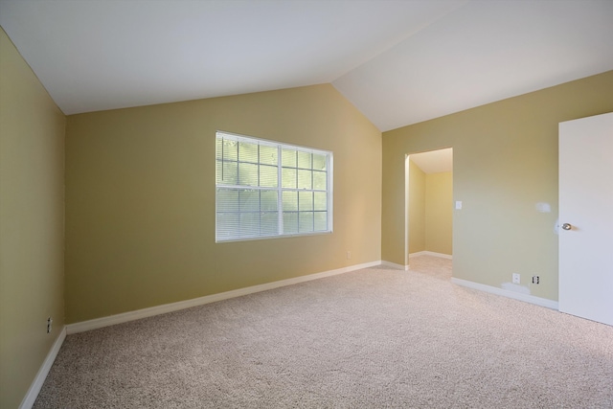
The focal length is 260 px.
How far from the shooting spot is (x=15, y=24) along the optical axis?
1.19 m

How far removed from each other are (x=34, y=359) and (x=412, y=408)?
2.35 m

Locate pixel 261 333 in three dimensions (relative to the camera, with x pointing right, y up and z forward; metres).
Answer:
(-0.41, -1.20, 2.37)

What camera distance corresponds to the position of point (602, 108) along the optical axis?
8.77ft

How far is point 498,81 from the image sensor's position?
311cm

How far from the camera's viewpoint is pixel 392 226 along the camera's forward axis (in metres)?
4.82

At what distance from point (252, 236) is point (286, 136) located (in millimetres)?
1540

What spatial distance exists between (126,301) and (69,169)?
139 centimetres

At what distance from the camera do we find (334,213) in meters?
4.36

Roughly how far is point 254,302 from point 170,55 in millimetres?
2633

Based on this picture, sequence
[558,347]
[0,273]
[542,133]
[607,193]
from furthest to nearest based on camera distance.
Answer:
[542,133], [607,193], [558,347], [0,273]

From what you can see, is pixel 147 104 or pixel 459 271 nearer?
pixel 147 104

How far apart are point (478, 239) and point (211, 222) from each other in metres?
3.68

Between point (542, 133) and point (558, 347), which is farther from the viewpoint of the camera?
point (542, 133)

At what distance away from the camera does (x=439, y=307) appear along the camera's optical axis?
2.96 metres

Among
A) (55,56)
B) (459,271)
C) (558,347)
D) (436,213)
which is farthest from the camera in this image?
(436,213)

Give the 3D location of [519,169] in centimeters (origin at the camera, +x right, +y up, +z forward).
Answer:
(272, 45, 326)

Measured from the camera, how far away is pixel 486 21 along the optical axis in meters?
2.44

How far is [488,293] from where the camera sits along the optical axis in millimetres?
3488

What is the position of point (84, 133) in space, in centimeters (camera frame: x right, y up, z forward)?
(-209, 67, 241)

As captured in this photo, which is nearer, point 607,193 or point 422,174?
point 607,193

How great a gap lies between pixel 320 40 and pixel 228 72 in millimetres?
880

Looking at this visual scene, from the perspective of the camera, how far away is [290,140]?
3.84 m
